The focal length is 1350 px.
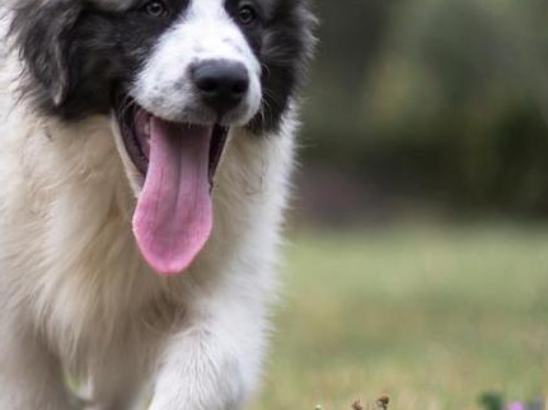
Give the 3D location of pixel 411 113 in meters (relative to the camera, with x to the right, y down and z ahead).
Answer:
(2.78, -1.86, 27.25)

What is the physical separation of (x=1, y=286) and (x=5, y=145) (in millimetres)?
396

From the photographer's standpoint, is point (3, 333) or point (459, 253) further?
point (459, 253)

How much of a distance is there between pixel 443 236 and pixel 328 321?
1116 centimetres

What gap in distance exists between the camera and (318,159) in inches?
1153

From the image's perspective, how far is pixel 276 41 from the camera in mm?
3825

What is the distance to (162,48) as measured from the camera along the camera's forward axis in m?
3.49

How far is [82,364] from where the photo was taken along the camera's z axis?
154 inches

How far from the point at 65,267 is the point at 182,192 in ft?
1.42

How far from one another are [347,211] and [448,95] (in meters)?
3.41

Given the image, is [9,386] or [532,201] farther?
[532,201]

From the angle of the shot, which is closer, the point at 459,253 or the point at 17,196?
the point at 17,196

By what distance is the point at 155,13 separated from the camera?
3.61m

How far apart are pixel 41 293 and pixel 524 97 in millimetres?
22706

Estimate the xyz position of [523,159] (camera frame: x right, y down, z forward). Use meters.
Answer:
(4.86, -0.89, 26.25)

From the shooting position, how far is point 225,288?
3.67m

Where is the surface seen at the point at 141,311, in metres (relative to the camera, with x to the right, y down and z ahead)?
(-0.37, 0.30, 3.76)

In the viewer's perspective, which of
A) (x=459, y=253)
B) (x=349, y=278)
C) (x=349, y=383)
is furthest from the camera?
(x=459, y=253)

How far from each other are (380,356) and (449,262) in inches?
268

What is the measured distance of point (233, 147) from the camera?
12.2 ft

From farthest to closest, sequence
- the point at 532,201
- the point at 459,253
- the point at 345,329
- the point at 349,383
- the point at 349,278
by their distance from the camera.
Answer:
the point at 532,201 > the point at 459,253 > the point at 349,278 > the point at 345,329 > the point at 349,383

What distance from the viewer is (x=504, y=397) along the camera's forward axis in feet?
16.0

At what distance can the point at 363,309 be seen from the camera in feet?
32.4
